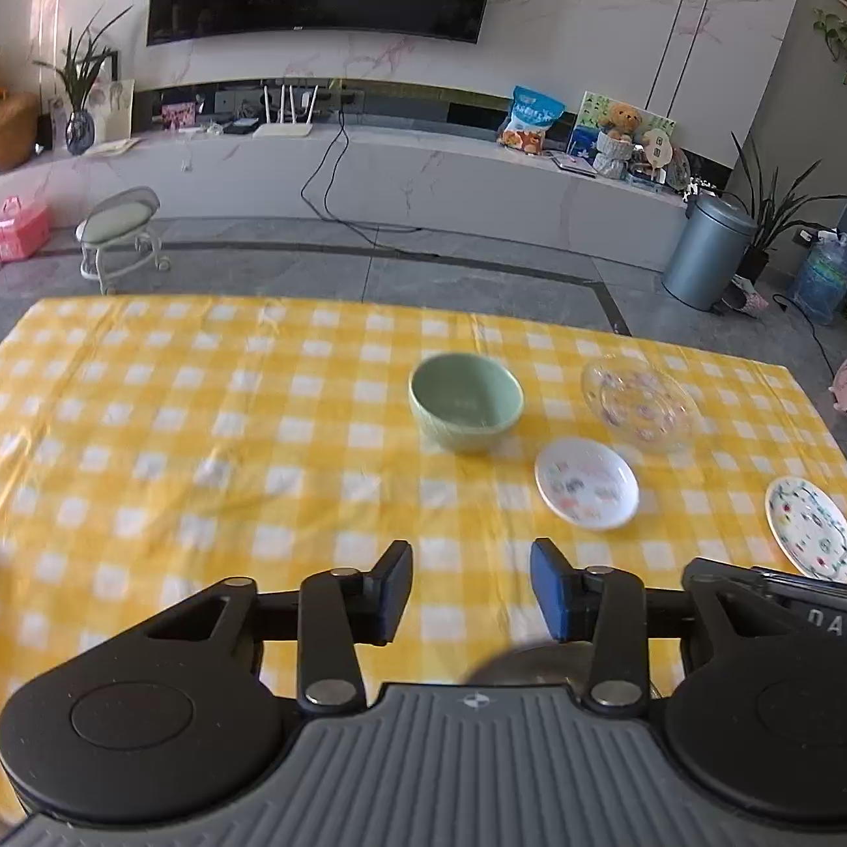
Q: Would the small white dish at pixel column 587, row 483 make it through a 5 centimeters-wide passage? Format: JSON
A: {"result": false}
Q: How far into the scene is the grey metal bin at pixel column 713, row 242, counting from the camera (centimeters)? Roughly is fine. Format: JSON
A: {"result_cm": 145}
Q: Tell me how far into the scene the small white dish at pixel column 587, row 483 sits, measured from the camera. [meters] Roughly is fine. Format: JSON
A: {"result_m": 0.42}
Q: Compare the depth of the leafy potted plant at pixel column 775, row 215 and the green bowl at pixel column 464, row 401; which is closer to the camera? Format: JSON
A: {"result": "green bowl"}
